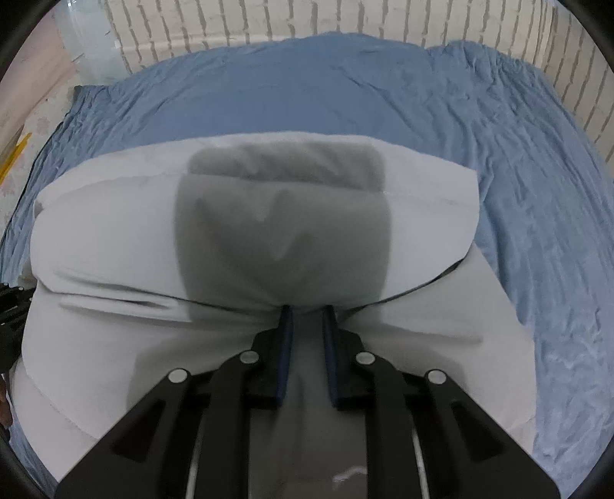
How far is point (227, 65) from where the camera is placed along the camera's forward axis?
1.492ft

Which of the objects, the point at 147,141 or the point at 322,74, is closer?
the point at 147,141

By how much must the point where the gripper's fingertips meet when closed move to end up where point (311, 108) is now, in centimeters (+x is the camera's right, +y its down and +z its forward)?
(0.6, -27.4, 20.3)

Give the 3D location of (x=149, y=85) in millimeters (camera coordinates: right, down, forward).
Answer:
(-510, -548, 482)

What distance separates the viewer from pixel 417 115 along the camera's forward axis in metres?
0.316

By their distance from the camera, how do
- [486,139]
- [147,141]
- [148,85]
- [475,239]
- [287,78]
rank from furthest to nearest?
1. [148,85]
2. [287,78]
3. [147,141]
4. [486,139]
5. [475,239]

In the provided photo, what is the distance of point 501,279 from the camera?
0.194 m

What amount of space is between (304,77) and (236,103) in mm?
154

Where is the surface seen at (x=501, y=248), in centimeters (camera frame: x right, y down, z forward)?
(22.7, -0.7, 20.8)

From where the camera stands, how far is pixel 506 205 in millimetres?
232

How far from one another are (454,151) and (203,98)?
0.481 metres

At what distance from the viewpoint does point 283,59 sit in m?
0.441

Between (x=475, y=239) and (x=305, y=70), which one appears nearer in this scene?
(x=475, y=239)

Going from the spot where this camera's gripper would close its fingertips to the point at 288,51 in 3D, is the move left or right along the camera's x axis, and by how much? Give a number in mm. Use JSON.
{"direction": "left", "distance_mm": 55}

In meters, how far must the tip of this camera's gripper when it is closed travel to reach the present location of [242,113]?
0.365

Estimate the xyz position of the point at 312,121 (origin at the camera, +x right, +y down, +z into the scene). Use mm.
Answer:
(8, -201, 315)

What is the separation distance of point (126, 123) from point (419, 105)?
2.171 ft

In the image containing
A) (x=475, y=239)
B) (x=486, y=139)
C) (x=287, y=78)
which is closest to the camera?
(x=475, y=239)

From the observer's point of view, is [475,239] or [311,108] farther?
[311,108]

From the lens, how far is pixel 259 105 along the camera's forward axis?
34.5cm

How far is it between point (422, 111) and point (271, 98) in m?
0.269

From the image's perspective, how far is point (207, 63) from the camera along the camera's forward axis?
0.484m

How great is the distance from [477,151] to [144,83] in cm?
95.3

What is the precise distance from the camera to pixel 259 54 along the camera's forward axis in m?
0.473

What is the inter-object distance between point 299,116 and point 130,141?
35.6 cm

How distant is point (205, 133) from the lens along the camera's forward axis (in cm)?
32.3
